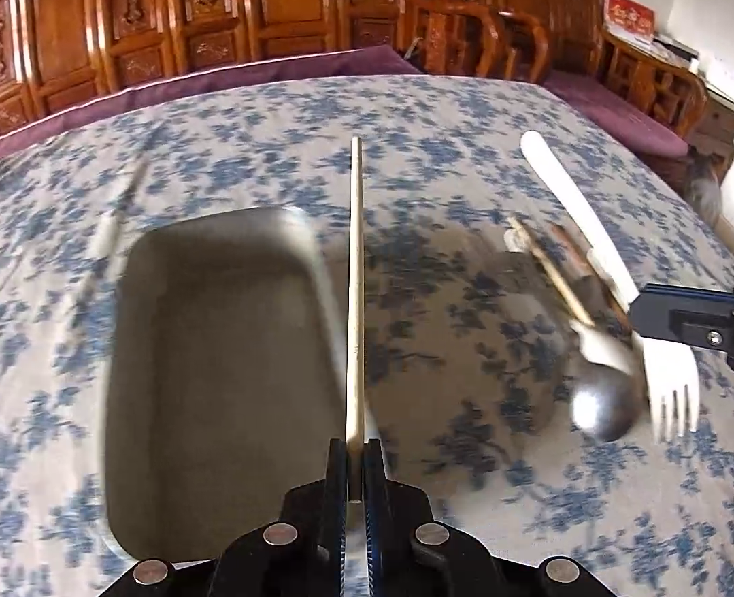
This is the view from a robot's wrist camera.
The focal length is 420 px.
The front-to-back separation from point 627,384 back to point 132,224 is eleven centimetres.
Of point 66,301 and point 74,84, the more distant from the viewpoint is point 74,84.
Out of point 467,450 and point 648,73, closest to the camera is point 467,450.
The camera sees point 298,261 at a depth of thirty centimetres.
